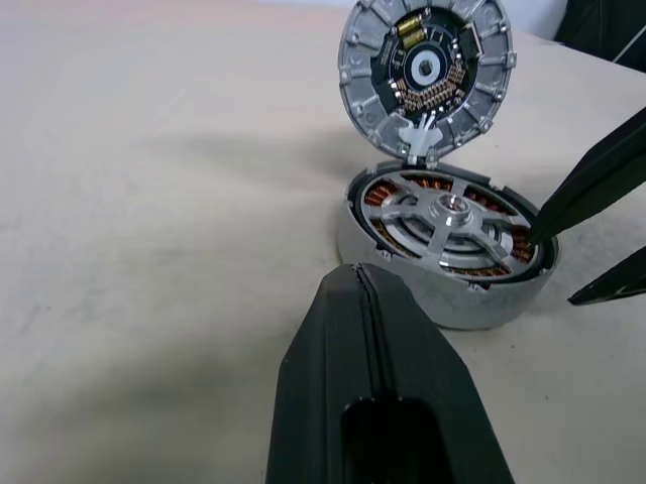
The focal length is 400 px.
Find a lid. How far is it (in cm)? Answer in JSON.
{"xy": [427, 65], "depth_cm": 19.5}
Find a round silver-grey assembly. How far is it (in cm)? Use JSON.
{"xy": [447, 231], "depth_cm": 17.3}
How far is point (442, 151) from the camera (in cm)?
20.9
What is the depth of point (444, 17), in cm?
18.4
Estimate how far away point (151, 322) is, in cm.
14.6
